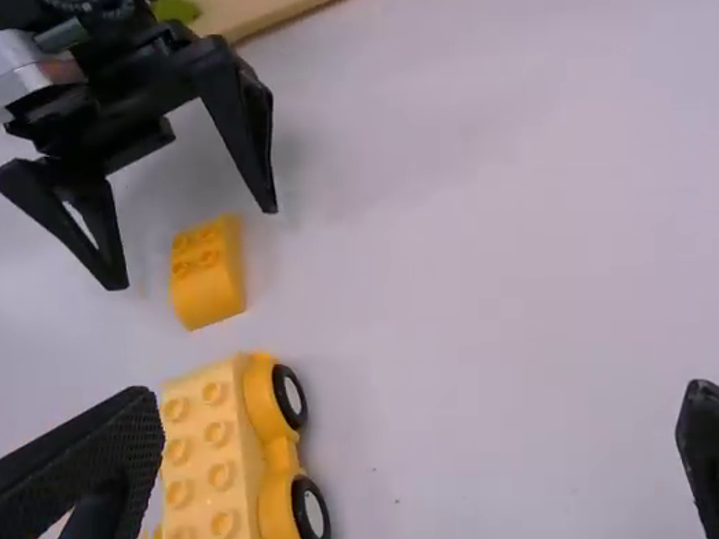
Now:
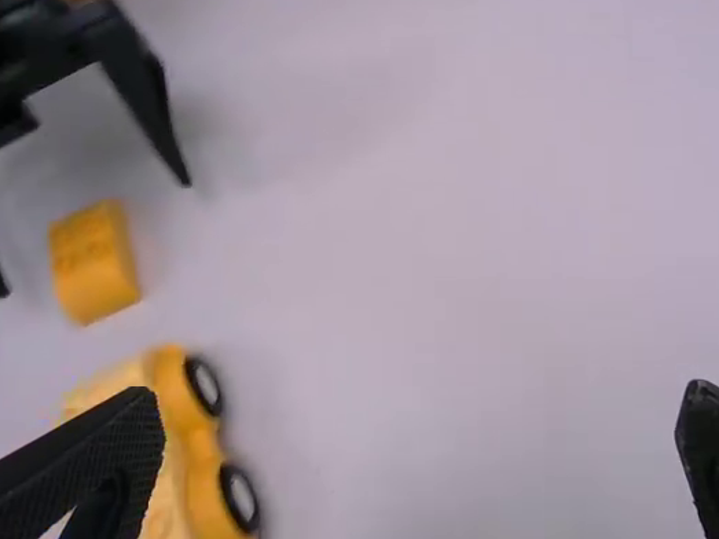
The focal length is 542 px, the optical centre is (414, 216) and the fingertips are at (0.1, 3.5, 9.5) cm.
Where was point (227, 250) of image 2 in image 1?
[325, 269]
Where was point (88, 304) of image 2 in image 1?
[196, 309]
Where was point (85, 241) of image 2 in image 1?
[201, 249]
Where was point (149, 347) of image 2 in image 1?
[241, 354]
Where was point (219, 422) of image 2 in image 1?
[300, 434]
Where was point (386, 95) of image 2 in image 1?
[489, 127]
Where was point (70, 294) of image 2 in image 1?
[182, 298]
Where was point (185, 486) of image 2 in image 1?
[257, 494]
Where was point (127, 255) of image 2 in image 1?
[236, 266]
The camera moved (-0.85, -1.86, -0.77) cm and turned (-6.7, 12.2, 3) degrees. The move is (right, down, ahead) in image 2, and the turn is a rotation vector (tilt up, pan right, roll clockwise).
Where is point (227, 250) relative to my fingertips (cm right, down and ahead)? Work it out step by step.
Same point in image 1: (325, 269)
Lens distortion: small
Corrected for the turn = (325, 269) rotated by (6.7, -12.2, -3) degrees = (202, 214)
Shift in y = 214 - 250 = -36 px
Pixels from centre = 214 - 216 = -2 px
Depth = (focal length * move down - pixels from centre * move ahead) / shift = (542 * (-1.86) - (-2) * (-0.77)) / (-36) = (-1008.12 - 1.54) / (-36) = -1009.66 / (-36) = 28.0 cm
Right of the camera = (x - centre x) * depth / focal length = (227 - 414) * 28.0 / 542 = -9.7 cm
Down from the camera = (y - centre y) * depth / focal length = (250 - 216) * 28.0 / 542 = 1.8 cm
Offset = (right, down, depth) - fingertips = (-9.7, 1.8, 28.0) - (0.1, 3.5, 9.5) = (-9.8, -1.7, 18.5) cm
If I closed now, would that point be between the fingertips? no
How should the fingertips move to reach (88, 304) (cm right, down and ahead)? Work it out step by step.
Same point in image 1: (196, 309)
Lens distortion: small
Corrected for the turn = (196, 309) rotated by (6.7, -12.2, -3) degrees = (56, 267)
Shift in y = 267 - 304 = -37 px
Pixels from centre = 267 - 216 = 51 px
Depth = (focal length * move down - pixels from centre * move ahead) / shift = (542 * (-1.86) - 51 * (-0.77)) / (-37) = (-1008.12 - (-39.27)) / (-37) = -968.85 / (-37) = 26.2 cm
Right of the camera ≈ -16.0 cm
Down from the camera ≈ 4.3 cm
Offset = (right, down, depth) - fingertips = (-16.0, 4.3, 26.2) - (0.1, 3.5, 9.5) = (-16.1, 0.8, 16.7) cm
If I closed now, would that point be between the fingertips? no
